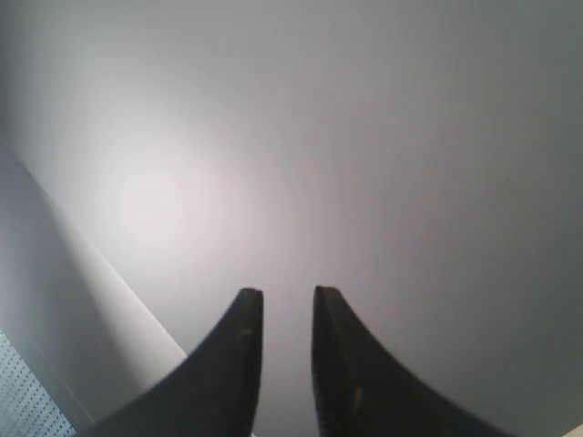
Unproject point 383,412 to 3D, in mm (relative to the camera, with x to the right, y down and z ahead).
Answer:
(13, 30, 65)

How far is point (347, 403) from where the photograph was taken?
71 mm

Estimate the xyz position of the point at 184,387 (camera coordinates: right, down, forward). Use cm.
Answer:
(-1.7, 2.9, 7.1)

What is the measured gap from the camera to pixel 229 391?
0.072 m

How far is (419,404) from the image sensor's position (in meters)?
0.068

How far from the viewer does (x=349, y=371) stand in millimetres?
78

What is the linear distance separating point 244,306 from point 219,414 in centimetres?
3.9

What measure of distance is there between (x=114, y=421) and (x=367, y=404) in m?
0.036

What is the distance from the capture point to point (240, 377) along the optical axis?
0.078 meters

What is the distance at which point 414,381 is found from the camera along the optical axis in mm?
74

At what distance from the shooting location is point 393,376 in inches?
3.00

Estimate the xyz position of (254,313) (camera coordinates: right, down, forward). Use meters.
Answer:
(-0.008, 0.025, 0.100)

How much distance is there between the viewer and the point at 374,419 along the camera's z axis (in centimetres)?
6.3

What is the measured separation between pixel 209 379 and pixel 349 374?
2.4 centimetres

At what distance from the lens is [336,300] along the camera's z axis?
105 millimetres
